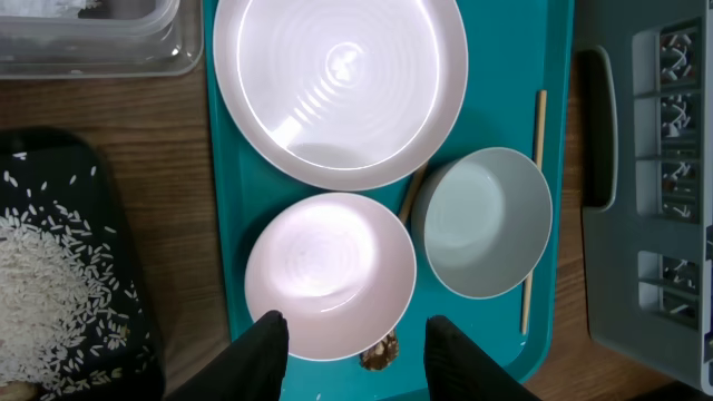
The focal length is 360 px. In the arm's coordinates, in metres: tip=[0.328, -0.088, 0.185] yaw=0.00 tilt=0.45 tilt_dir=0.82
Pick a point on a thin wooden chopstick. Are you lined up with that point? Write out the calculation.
Thin wooden chopstick: at (543, 93)
Going straight down, the gripper lands at: (282, 220)
Offset right in the picture: about 0.239 m
Offset up in the picture: about 0.102 m
Picture right, in the arm's axes = (cos(yaw), sin(yaw)) = (cos(0.00), sin(0.00)) = (1.000, 0.000)
Picture up, in the arm's axes = (-sin(yaw), cos(yaw)) = (0.000, 1.000)
Move = offset right * picture right + offset up * picture up = 0.239 * (1.000, 0.000) + 0.102 * (0.000, 1.000) = (0.239, 0.102) m
New position = tip + move = (0.328, -0.088) + (0.239, 0.102) = (0.567, 0.014) m
Length of the move = sqrt(0.239^2 + 0.102^2) = 0.260 m
Lined up (within 0.02 m)? 0.260 >= 0.02, so no
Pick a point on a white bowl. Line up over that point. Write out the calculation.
White bowl: at (342, 71)
Going straight down, the gripper lands at: (282, 220)
Offset right in the picture: about 0.049 m
Offset up in the picture: about 0.106 m
Picture right, in the arm's axes = (cos(yaw), sin(yaw)) = (cos(0.00), sin(0.00)) = (1.000, 0.000)
Picture up, in the arm's axes = (-sin(yaw), cos(yaw)) = (0.000, 1.000)
Move = offset right * picture right + offset up * picture up = 0.049 * (1.000, 0.000) + 0.106 * (0.000, 1.000) = (0.049, 0.106) m
New position = tip + move = (0.328, -0.088) + (0.049, 0.106) = (0.377, 0.018) m
Length of the move = sqrt(0.049^2 + 0.106^2) = 0.117 m
Lined up to begin with (within 0.02 m)? 0.117 >= 0.02, so no
